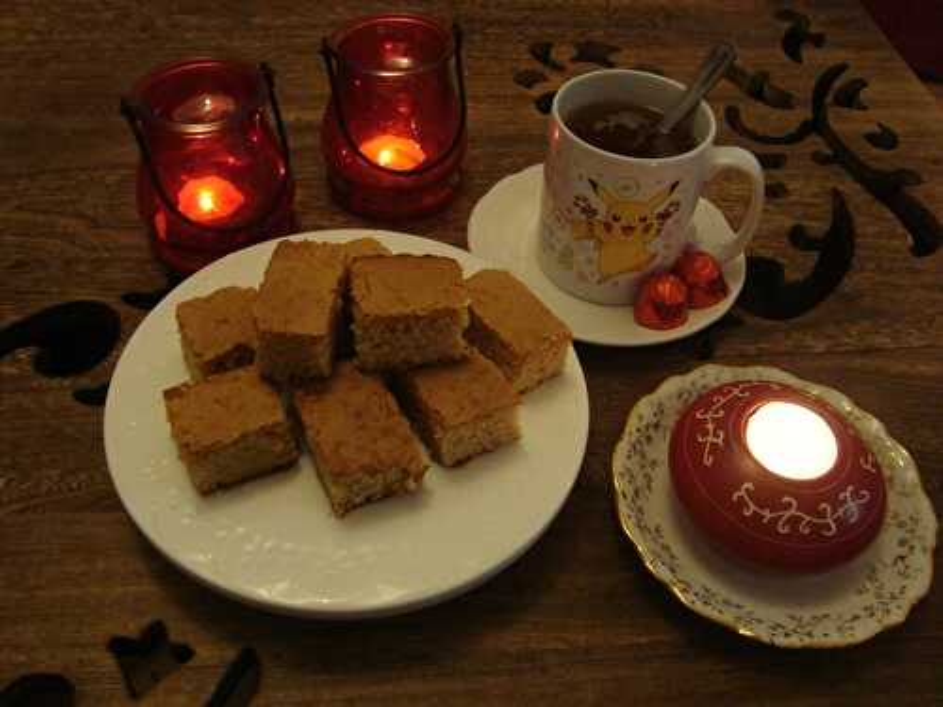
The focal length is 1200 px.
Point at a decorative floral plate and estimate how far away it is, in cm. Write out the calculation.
Position in the image: (761, 591)
Edge pixels: (613, 459), (919, 598)
Apparent size = √((919 − 613)² + (598 − 459)²) = 336 px
Real size ≈ 13.9 cm
Distance = focal length × real size / apparent size = 1200 × 13.9 / 336 = 49.6 cm
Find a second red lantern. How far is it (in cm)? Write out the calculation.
Position in the image: (395, 115)
Edge pixels: (393, 217), (395, 16)
Apparent size = √((395 − 393)² + (217 − 16)²) = 201 px
Real size ≈ 10.2 cm
Distance = focal length × real size / apparent size = 1200 × 10.2 / 201 = 60.9 cm
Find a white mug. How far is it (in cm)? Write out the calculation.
Position in the image: (628, 195)
Edge pixels: (566, 291), (702, 102)
Apparent size = √((702 − 566)² + (291 − 102)²) = 233 px
Real size ≈ 10.9 cm
Distance = focal length × real size / apparent size = 1200 × 10.9 / 233 = 56.1 cm
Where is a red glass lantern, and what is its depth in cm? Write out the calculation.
Position in the image: (210, 159)
Edge pixels: (198, 59), (219, 255)
Apparent size = √((219 − 198)² + (255 − 59)²) = 197 px
Real size ≈ 9.5 cm
Distance = focal length × real size / apparent size = 1200 × 9.5 / 197 = 57.9 cm
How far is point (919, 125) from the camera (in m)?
0.701
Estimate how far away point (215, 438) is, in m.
0.476
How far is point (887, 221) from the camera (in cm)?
64.5
